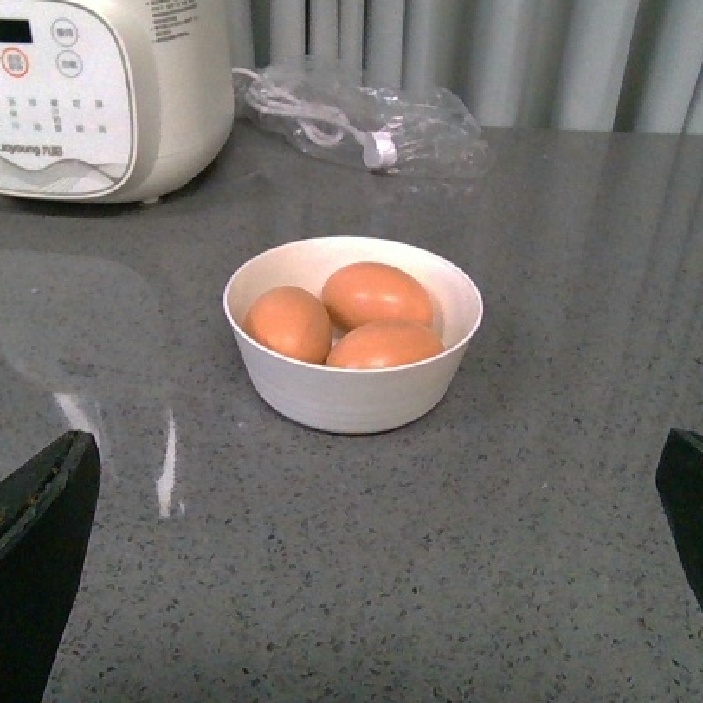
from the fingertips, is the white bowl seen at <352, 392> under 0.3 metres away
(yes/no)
yes

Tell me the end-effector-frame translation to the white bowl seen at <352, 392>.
0.009 metres to the right / 0.106 metres down / 0.149 metres forward

